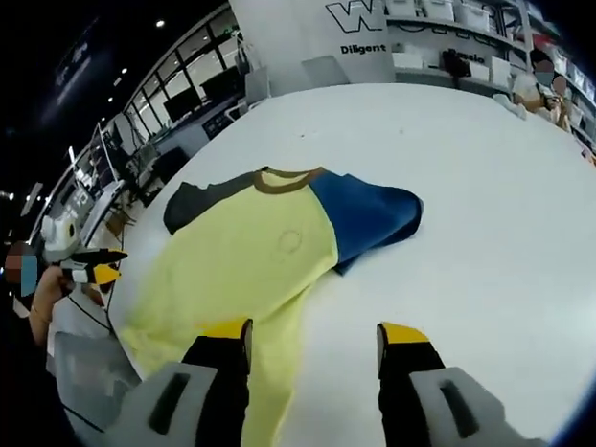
Q: Are the camera and the point at (244, 310) separated by more than 8 centimeters?
A: Yes.
Q: Determine whether the point at (333, 321) is positioned farther from the camera than the point at (264, 212).
A: No.
Q: What's the 3D distance the point at (333, 321) to the point at (276, 201)? Answer in centimetres.
A: 19.9 centimeters.
Q: Which of these two is further from the camera: the point at (276, 201), the point at (396, 274)?
A: The point at (276, 201).
Q: Where along the depth axis is the point at (403, 142), counting from the camera? Answer in centimetres.
A: 32.8 centimeters.
Q: dist the point at (264, 212) to the point at (396, 274)? Answer in centimetres.
A: 20.2 centimeters.
Q: Is the point at (401, 307) less than 6 centimeters from the camera?
A: No.
Q: Please compute the straight-line distance between the point at (403, 142) and the point at (401, 307). Answer in centimetres.
A: 31.1 centimeters.
